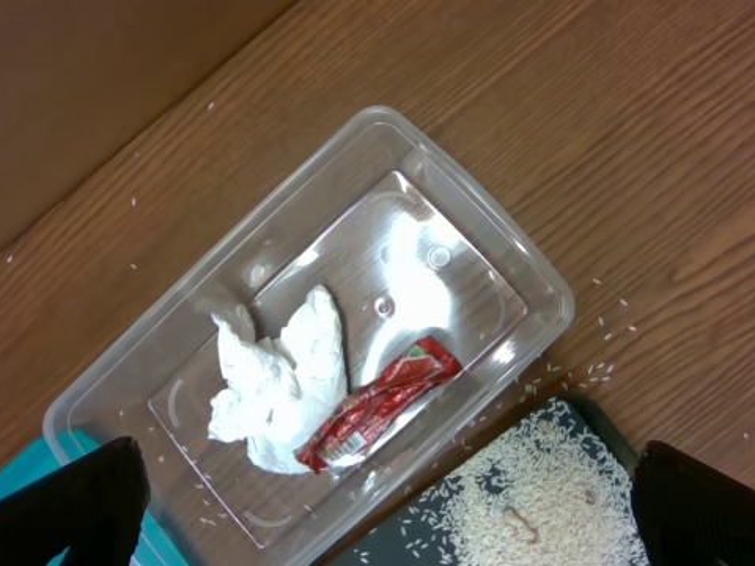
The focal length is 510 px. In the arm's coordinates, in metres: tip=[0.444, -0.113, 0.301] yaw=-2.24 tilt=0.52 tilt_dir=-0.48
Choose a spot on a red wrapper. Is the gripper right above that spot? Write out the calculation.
Red wrapper: at (425, 367)
Going straight down, the gripper lands at: (431, 358)
Error right in the image ~ -0.004 m
Error up in the image ~ -0.007 m
Image right, in the arm's axes = (cos(yaw), sin(yaw)) = (cos(-2.24), sin(-2.24)) = (-0.620, -0.784)
Image up, in the arm's axes = (-sin(yaw), cos(yaw)) = (0.784, -0.620)
Move = error right * image right + error up * image up = -0.004 * (-0.620, -0.784) + (-0.007) * (0.784, -0.620) = (-0.003, 0.007) m
Target = tip + move = (0.444, -0.113) + (-0.003, 0.007) = (0.441, -0.106) m
Distance to move = sqrt((-0.003)**2 + 0.007**2) = 0.008 m
Lined up (within 0.02 m)? 0.008 < 0.02, so yes
